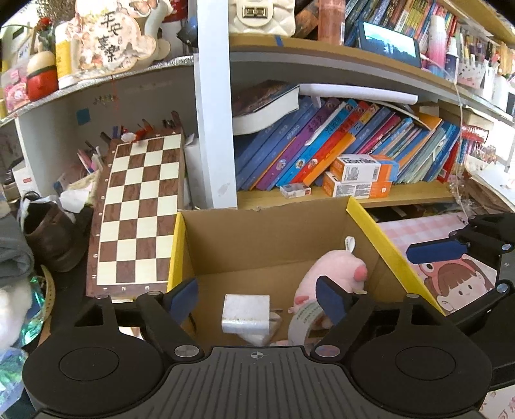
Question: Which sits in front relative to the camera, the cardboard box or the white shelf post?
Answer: cardboard box

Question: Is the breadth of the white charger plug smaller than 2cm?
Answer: no

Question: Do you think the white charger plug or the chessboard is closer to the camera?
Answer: white charger plug

